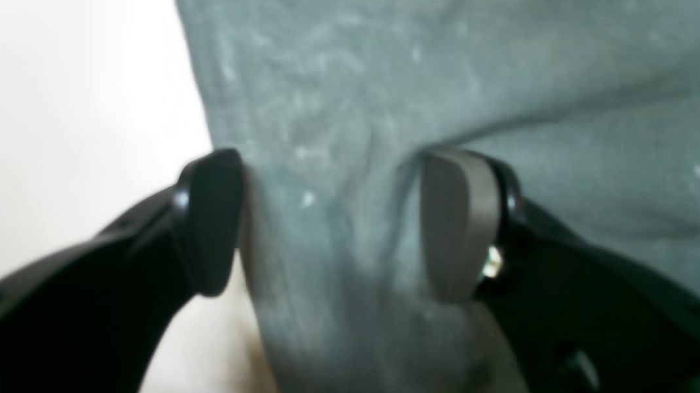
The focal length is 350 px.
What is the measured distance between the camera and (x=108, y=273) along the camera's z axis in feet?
0.204

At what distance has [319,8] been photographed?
0.109 metres

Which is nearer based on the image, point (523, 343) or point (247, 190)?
point (523, 343)

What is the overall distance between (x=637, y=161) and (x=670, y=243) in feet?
0.089

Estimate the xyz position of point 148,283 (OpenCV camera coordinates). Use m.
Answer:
(-0.042, 0.018, 0.072)

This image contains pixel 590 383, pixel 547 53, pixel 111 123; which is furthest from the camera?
pixel 111 123

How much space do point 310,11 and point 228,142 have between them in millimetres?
50

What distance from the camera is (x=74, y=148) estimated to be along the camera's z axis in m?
0.140

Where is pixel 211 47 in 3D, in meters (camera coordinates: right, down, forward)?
(-0.046, -0.050, 0.116)

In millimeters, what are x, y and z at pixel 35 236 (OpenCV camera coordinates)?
(-146, 19, 157)

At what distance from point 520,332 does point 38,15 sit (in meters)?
0.191

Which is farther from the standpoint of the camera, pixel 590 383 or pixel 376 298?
pixel 376 298

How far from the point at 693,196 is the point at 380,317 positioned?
0.095 meters

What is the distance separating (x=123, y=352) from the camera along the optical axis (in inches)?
2.62

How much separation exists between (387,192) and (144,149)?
9.5cm

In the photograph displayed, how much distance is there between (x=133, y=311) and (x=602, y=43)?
131 mm

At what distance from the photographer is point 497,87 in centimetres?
10.5

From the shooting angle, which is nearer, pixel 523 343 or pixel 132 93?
pixel 523 343

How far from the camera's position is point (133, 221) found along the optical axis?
0.241ft

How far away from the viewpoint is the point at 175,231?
76mm

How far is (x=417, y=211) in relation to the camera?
0.350 ft

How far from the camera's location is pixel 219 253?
9.1 cm

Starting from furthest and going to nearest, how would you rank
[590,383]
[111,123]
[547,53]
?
[111,123], [547,53], [590,383]
